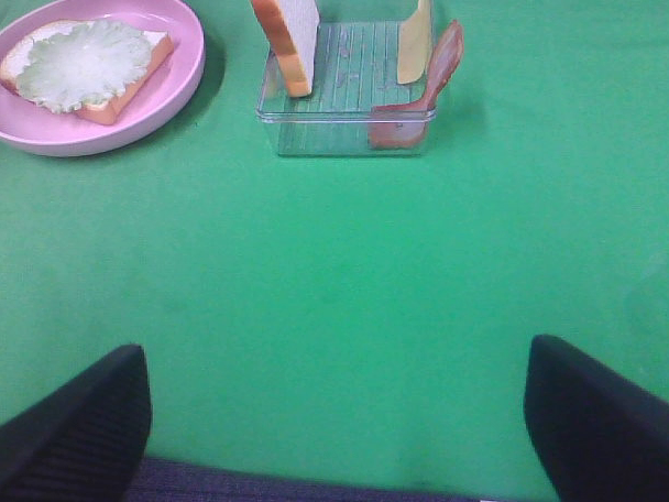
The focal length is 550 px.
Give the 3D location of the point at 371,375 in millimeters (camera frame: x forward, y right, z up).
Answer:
(335, 22, -75)

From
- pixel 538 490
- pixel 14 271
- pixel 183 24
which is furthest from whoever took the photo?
pixel 183 24

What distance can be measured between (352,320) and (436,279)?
0.206 feet

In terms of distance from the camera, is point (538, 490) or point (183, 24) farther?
point (183, 24)

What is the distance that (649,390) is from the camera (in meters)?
0.317

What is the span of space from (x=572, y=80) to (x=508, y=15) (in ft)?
0.324

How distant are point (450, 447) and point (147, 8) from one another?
47.4 centimetres

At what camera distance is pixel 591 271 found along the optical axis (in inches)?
14.18

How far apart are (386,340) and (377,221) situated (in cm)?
9.1

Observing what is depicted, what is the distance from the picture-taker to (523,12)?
50.7 cm

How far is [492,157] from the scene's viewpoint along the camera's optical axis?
16.43 inches

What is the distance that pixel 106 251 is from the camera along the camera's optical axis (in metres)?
0.401

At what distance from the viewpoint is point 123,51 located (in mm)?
478

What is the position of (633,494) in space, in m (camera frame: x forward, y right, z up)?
(0.085, 0.045, -0.037)

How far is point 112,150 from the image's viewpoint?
17.91 inches

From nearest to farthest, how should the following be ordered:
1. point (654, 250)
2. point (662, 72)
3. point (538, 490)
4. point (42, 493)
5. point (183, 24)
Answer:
point (42, 493) → point (538, 490) → point (654, 250) → point (662, 72) → point (183, 24)

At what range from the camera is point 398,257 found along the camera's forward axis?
14.88 inches

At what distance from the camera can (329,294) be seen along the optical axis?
0.367m

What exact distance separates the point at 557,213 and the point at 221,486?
27.8 centimetres

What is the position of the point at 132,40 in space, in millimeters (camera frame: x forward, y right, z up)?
(486, -179, 187)

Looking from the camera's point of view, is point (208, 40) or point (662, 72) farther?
point (208, 40)

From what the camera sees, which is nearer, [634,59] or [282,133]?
[282,133]

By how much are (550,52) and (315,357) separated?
1.102 feet
